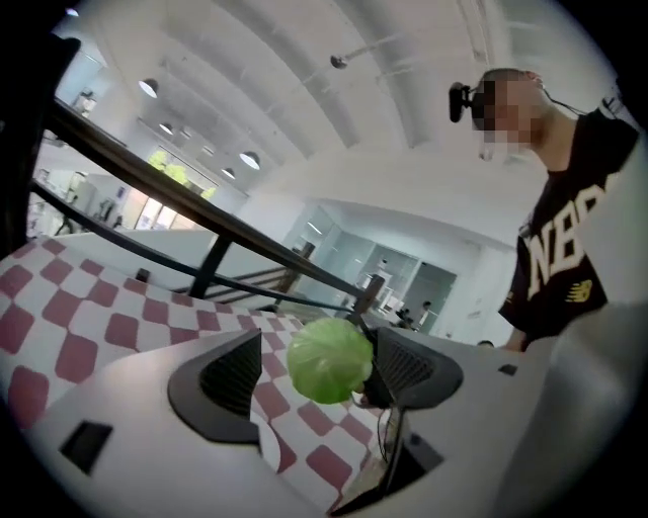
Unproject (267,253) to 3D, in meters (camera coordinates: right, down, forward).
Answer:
(-0.227, -0.019, 0.605)

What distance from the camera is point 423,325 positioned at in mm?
2854

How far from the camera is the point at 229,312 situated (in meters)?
0.46

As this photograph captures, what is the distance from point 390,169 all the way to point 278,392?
2.80 meters

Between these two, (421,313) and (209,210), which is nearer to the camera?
(209,210)

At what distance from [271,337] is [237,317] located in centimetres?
13.7

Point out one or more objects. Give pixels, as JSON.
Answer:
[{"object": "vegetable", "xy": [329, 360]}]

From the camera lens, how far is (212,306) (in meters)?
0.42

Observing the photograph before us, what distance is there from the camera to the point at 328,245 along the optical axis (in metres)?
4.59

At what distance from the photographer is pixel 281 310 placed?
8.621 feet

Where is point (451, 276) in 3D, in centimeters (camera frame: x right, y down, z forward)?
(285.0, 42.0, 283.1)

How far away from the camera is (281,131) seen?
10.220 feet

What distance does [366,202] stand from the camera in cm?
218.5

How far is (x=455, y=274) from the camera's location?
8.915 feet

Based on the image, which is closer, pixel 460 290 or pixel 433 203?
pixel 433 203

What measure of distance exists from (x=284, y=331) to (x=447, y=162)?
2.73 metres

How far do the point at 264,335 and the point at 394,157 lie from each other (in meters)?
2.96

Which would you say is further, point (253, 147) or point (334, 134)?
point (253, 147)
